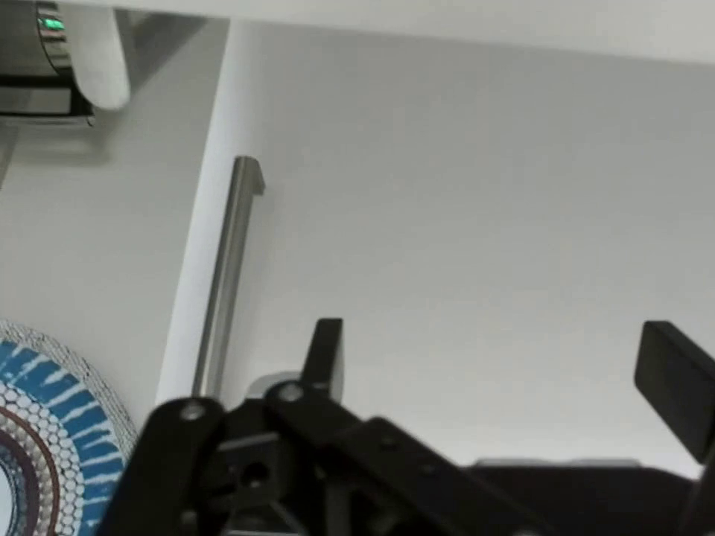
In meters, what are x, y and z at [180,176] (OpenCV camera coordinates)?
(-0.250, -0.130, 0.792)

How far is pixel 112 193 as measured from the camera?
2.546 feet

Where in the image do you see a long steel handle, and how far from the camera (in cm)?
(226, 283), 71.5 cm

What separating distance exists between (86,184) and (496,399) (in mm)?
621

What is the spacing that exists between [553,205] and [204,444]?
72.2 cm

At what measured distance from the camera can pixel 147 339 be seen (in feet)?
2.287

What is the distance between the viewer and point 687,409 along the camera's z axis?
13.0 centimetres

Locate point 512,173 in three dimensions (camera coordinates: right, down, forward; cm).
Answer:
(21.9, -13.5, 76.4)

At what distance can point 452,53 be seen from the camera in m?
0.825

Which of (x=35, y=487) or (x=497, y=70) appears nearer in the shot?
(x=35, y=487)

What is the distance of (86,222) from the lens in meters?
0.757

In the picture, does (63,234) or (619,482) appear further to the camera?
(63,234)

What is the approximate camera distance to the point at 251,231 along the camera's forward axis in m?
0.756

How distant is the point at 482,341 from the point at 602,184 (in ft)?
0.949

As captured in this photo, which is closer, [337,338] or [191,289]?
[337,338]

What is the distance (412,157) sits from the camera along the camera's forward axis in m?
0.776

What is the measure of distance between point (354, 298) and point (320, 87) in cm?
32.7

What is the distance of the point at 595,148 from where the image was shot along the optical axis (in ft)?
2.533
